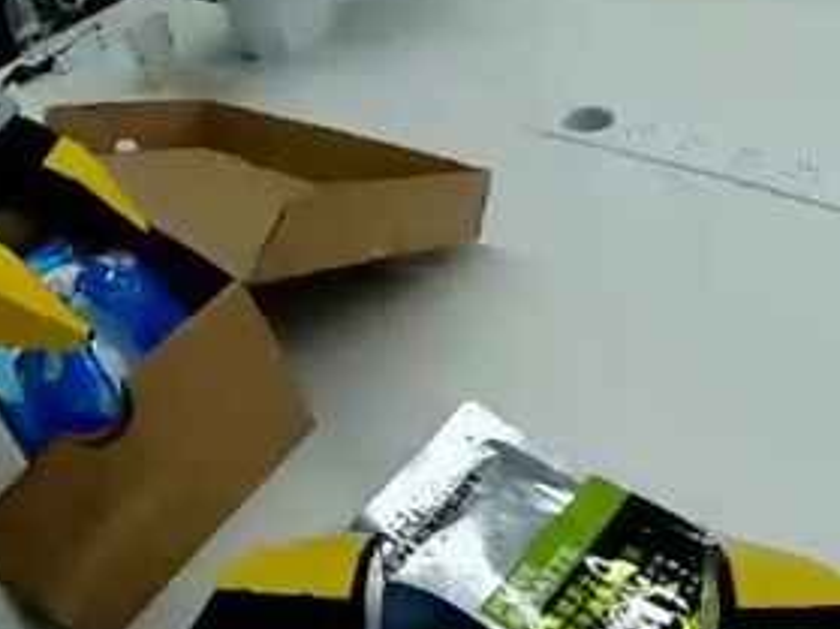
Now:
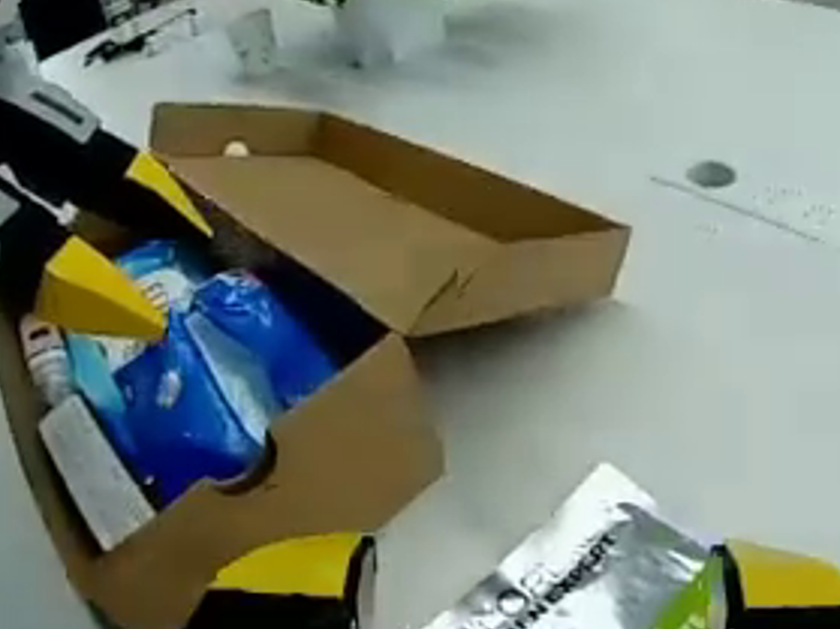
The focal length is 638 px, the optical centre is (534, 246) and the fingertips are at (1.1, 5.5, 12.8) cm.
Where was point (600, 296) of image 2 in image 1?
[466, 241]
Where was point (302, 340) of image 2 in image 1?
[166, 304]
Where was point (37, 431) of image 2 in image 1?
out of view
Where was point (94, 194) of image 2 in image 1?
[8, 191]
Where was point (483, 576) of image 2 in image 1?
[349, 521]
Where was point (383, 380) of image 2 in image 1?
[233, 329]
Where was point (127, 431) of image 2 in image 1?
[28, 417]
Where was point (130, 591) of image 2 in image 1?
[16, 549]
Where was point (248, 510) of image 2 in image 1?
[115, 461]
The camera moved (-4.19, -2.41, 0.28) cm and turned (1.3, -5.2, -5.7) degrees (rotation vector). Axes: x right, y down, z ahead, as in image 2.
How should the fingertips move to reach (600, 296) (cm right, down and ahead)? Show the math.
In image 1: (466, 241)
Lens distortion: small
Corrected for the turn = (466, 241) rotated by (-1.3, 5.2, 5.7) degrees = (524, 252)
Shift in x = 524 - 600 = -76 px
Pixels from centre = 524 - 534 = -10 px
Depth = (focal length * move right - pixels from centre * move ahead) / shift = (638 * (-4.19) - (-10) * 0.28) / (-76) = (-2673.22 - (-2.8)) / (-76) = -2670.42 / (-76) = 35.1 cm
Right of the camera = (x - centre x) * depth / focal length = (600 - 534) * 35.1 / 638 = 3.6 cm
Down from the camera = (y - centre y) * depth / focal length = (296 - 246) * 35.1 / 638 = 2.8 cm
Offset = (right, down, depth) - fingertips = (3.6, 2.8, 35.1) - (1.1, 5.5, 12.8) = (2.5, -2.7, 22.3) cm
Would the fingertips close on that exact spot? no
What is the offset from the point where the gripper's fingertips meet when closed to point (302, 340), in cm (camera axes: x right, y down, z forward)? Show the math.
In image 1: (166, 304)
Lens distortion: too large to triangulate
Depth ≈ 26.3 cm
Right of the camera ≈ -10.1 cm
Down from the camera ≈ 4.1 cm
Offset = (right, down, depth) - fingertips = (-10.1, 4.1, 26.3) - (1.1, 5.5, 12.8) = (-11.2, -1.4, 13.5) cm
Would the fingertips close on that exact spot? no
